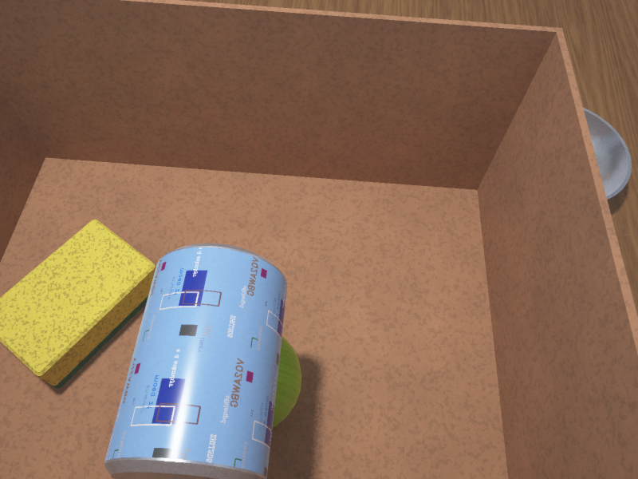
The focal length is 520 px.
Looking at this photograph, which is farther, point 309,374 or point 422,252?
point 422,252

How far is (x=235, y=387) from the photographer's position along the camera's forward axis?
23.2 cm

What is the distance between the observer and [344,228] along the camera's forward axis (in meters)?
0.441

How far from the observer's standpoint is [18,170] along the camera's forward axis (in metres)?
0.430

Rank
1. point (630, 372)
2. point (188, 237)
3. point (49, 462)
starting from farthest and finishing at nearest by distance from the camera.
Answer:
point (188, 237) → point (49, 462) → point (630, 372)

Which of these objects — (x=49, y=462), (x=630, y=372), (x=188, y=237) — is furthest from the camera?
(x=188, y=237)

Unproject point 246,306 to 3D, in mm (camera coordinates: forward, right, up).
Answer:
(253, -36, -33)

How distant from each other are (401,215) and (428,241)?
33 millimetres

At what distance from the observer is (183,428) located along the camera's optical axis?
0.216 meters

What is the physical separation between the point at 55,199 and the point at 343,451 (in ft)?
1.037

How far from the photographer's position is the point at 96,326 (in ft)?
1.181

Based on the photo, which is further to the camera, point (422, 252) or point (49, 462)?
point (422, 252)

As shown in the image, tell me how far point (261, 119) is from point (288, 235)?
0.098 metres

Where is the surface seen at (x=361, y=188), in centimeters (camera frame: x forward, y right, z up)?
(46.3, 3.8, 4.5)

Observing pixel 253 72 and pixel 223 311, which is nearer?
pixel 223 311

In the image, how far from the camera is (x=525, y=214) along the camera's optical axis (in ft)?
1.149

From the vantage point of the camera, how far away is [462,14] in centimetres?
59.7

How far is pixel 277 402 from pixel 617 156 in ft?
1.231

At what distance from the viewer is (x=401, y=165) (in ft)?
1.460

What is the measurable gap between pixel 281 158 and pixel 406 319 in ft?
0.565

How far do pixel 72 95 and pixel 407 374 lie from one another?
0.331 metres

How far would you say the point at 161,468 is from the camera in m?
0.210

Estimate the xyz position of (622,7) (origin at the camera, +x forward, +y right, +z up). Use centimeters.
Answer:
(61.4, 36.0, 27.5)
